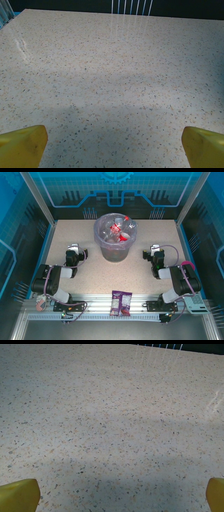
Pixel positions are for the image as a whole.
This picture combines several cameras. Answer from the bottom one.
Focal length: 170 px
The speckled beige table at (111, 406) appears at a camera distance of 9.9 inches.
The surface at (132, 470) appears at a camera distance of 7.3 inches.
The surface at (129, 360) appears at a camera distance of 13.9 inches.
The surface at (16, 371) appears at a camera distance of 11.5 inches.
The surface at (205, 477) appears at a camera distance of 7.2 inches.
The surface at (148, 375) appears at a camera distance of 12.5 inches.
